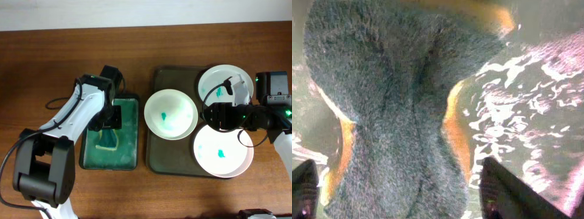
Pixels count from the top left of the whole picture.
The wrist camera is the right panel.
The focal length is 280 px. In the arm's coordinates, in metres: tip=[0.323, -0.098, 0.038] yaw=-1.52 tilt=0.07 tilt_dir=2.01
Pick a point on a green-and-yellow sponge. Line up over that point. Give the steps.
Green-and-yellow sponge: at (391, 91)
Spot straight below the gripper: (400, 168)
Offset right in the image ≈ -0.004 m
Offset up in the image ≈ 0.027 m
Image right, in the arm's axes = (cos(yaw), sin(yaw)) = (cos(-1.52), sin(-1.52)) = (0.051, -0.999)
Image up, in the arm's axes = (-sin(yaw), cos(yaw)) = (0.999, 0.051)
Move = offset right × image right + offset up × image up = -0.004 × (0.051, -0.999) + 0.027 × (0.999, 0.051) = (0.027, 0.005) m
Goal = tip + move = (0.323, -0.098) + (0.027, 0.005) = (0.350, -0.093) m
Length of the move = √(0.027² + 0.005²) = 0.027 m
Already lined up (within 0.02 m)? 0.027 ≥ 0.02, so no
